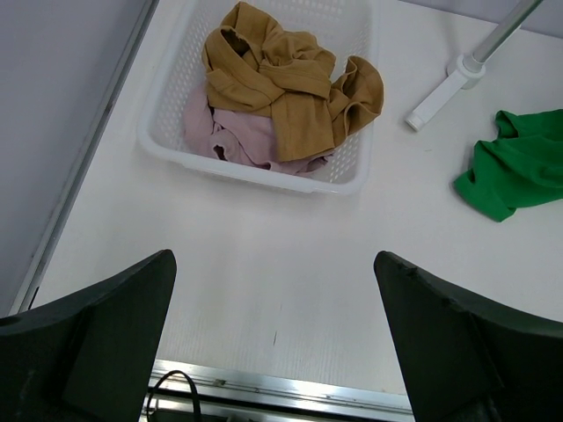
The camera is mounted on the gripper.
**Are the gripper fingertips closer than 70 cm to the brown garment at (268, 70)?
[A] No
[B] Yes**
B

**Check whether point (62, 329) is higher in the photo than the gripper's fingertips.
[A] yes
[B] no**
B

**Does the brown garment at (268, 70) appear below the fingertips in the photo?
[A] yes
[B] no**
B

